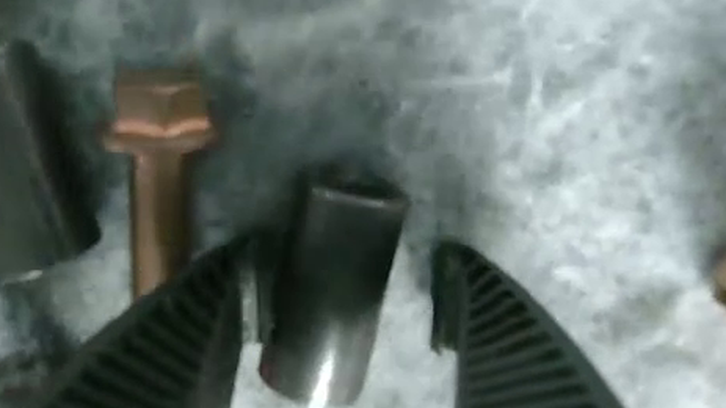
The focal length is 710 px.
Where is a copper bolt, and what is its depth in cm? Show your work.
Pixel: (160, 126)
Endpoints: (131, 282), (172, 71)
Size in pixels = sqrt((172 - 131)^2 + (282 - 71)^2) = 215 px
Physical size ≈ 3.3 cm
Depth = focal length * physical size / size in pixels = 710 * 3.3 / 215 = 10.9 cm
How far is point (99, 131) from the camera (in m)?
0.112
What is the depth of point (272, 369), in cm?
11.0
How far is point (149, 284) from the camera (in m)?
0.108
